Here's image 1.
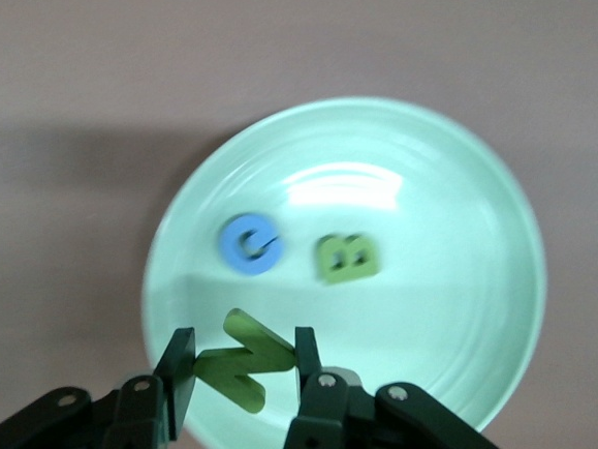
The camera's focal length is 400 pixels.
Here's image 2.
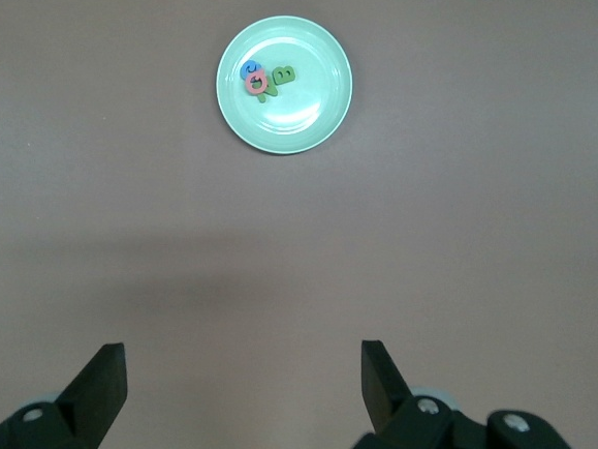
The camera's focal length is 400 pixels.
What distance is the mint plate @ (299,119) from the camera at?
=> 0.601 metres
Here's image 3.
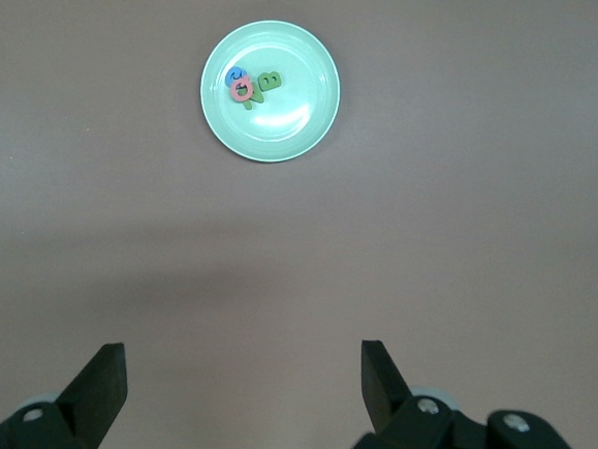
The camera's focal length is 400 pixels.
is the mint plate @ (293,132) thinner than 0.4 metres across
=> yes
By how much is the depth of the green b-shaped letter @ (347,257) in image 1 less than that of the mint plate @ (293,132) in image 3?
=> 0.382 metres
